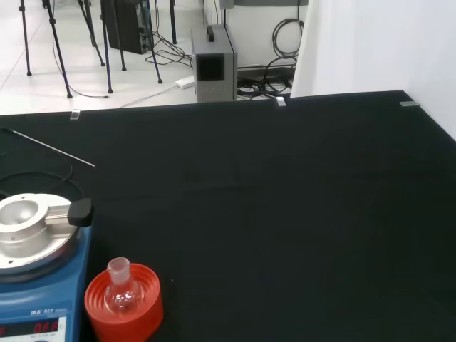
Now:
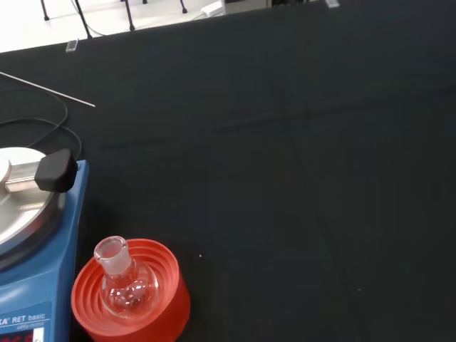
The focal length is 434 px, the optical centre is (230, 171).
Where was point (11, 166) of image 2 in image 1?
[49, 207]
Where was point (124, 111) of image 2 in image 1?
[117, 172]
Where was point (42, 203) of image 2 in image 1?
[68, 234]
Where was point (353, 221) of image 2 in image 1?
[279, 263]
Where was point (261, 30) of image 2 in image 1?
[226, 119]
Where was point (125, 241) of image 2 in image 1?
[128, 262]
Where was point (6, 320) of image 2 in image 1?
[39, 311]
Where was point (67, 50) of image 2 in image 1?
[71, 118]
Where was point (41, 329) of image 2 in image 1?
[64, 318]
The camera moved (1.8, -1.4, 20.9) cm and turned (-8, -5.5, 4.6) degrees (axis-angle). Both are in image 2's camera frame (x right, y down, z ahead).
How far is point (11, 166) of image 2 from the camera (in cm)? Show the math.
In image 1: (49, 207)
Lens distortion: small
Without the rotation = (49, 207) rotated by (8, 5.5, -4.6) degrees = (98, 158)
Shift in x = 98 - 11 = 87 px
Pixels from centre = 98 - 230 = -132 px
Depth = (focal length * move right - pixels from centre * move ahead) / shift = (434 * 1.8 - (-132) * 20.9) / 87 = (781.2 - (-2758.8)) / 87 = 3540 / 87 = 40.7 cm
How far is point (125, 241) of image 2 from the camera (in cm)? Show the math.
In image 1: (128, 262)
Lens distortion: small
Without the rotation = (128, 262) rotated by (8, 5.5, -4.6) degrees = (178, 205)
Shift in x = 178 - 125 = 53 px
Pixels from centre = 178 - 230 = -52 px
Depth = (focal length * move right - pixels from centre * move ahead) / shift = (434 * 1.8 - (-52) * 20.9) / 53 = (781.2 - (-1086.8)) / 53 = 1868 / 53 = 35.2 cm
